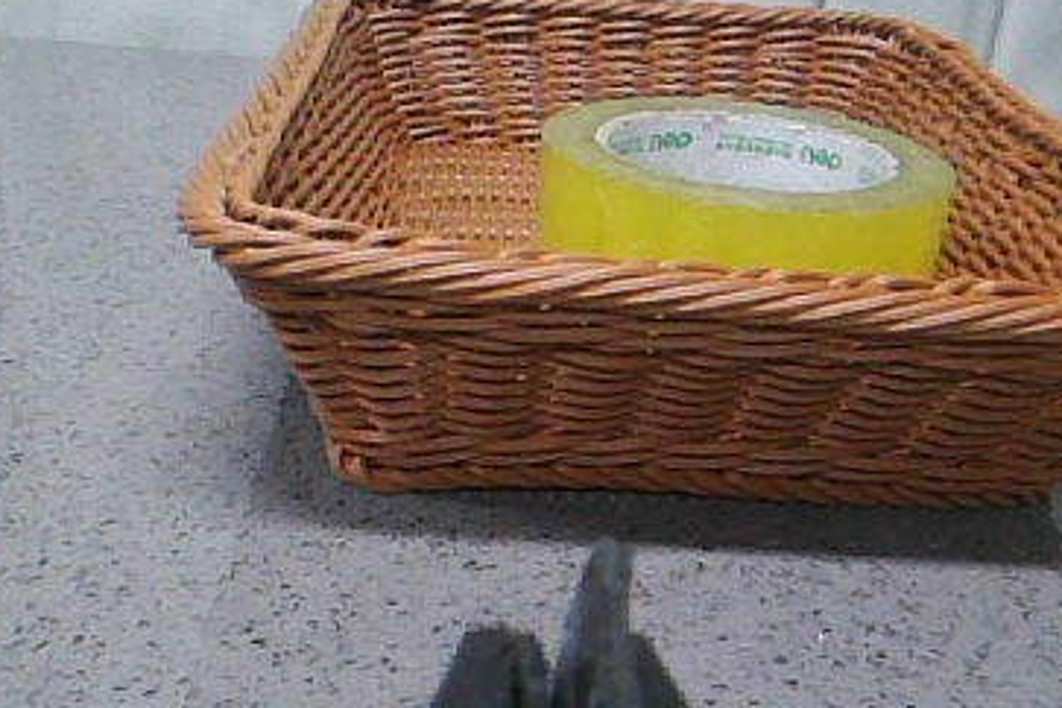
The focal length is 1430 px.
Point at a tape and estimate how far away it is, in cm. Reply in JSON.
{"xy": [648, 179], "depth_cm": 35.2}
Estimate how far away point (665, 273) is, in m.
0.28
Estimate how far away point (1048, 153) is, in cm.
42.9
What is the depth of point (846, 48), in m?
0.58
